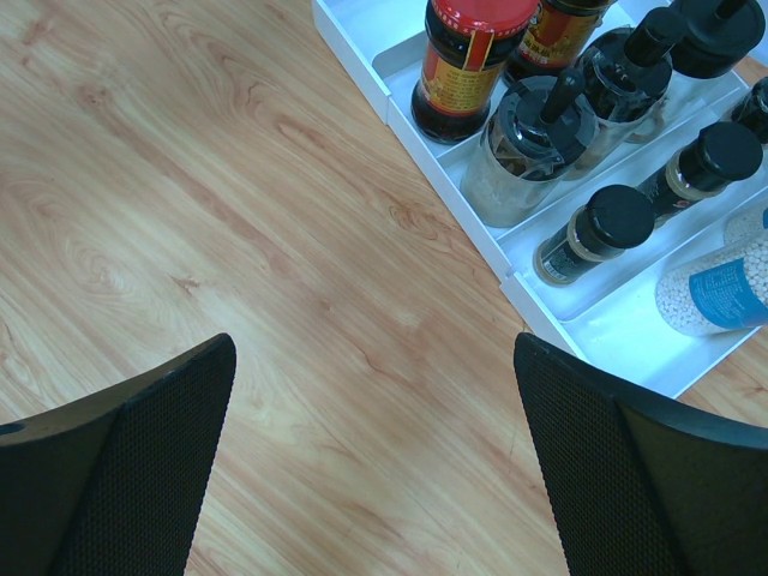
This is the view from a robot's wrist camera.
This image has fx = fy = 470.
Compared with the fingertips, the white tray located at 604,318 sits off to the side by 18.2 centimeters right.
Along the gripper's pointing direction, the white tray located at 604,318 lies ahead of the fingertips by 14.0 centimeters.
